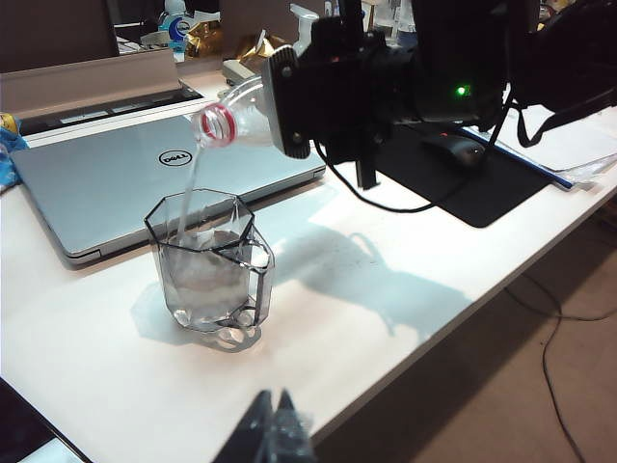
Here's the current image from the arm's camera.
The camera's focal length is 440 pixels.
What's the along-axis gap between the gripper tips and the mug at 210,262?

Estimated 20.2 centimetres.

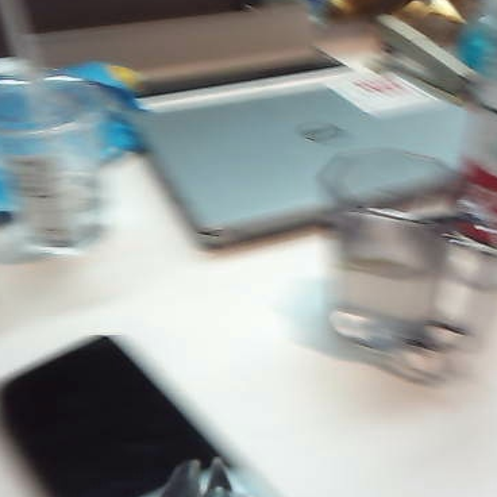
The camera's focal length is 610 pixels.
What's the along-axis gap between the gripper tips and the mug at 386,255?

Estimated 22.0 centimetres.

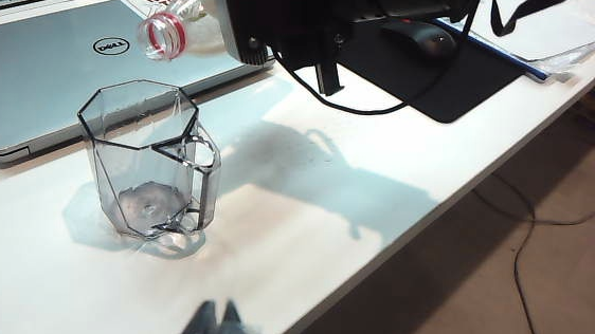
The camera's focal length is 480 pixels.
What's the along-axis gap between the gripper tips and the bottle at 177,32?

Estimated 26.5 centimetres.

